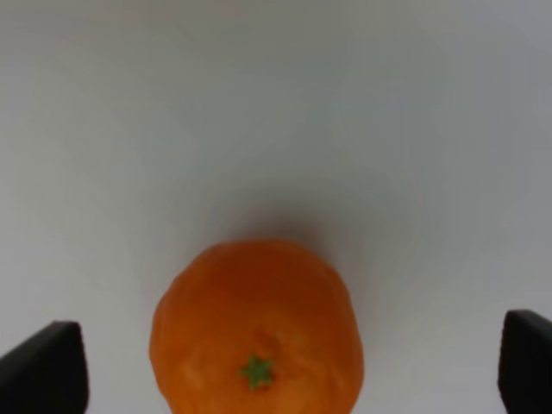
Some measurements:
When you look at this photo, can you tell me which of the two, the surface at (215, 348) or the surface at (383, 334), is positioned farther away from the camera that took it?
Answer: The surface at (383, 334).
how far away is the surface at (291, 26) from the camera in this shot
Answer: Around 0.203m.
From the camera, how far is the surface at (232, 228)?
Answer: Around 0.213m.
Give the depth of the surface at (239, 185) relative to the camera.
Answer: Around 0.210m.
